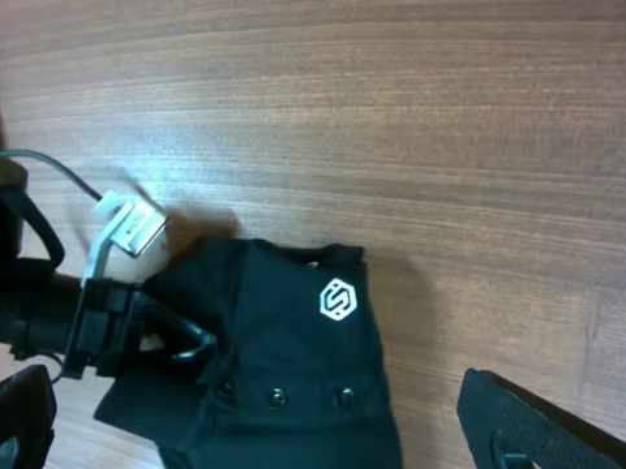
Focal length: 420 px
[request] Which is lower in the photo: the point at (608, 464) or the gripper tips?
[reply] The point at (608, 464) is lower in the photo.
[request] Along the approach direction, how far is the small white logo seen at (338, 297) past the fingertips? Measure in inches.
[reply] 6.0 inches along the approach axis.
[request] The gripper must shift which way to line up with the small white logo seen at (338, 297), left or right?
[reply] Right for the small white logo seen at (338, 297).
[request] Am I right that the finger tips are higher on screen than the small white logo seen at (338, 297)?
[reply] No.
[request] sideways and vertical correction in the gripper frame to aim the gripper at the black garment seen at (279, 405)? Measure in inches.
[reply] Move the gripper 0.3 inches right and 5.1 inches down.
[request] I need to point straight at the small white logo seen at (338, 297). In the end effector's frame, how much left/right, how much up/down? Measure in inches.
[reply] Shift 1.7 inches right and 2.9 inches down.
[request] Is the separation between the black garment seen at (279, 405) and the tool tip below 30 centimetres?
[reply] yes
